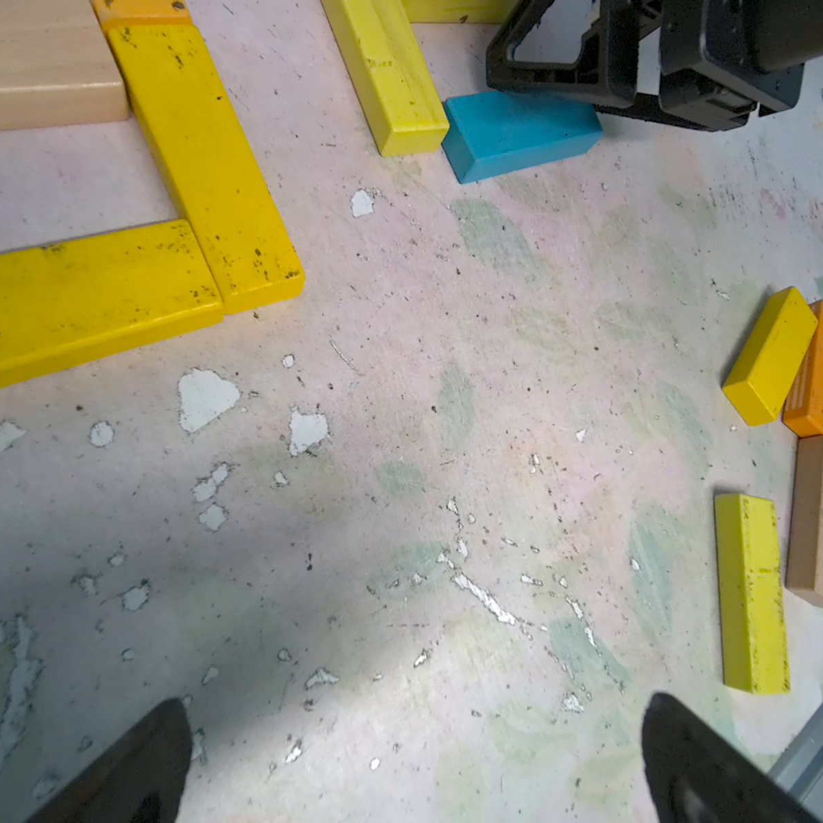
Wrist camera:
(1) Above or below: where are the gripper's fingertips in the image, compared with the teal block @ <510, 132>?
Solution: Below.
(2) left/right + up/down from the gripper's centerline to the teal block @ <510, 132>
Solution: Right by 4.3 centimeters; up by 11.0 centimeters.
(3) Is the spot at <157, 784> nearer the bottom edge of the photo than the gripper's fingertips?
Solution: Yes.
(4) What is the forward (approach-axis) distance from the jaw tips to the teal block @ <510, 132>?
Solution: 18.1 centimeters.
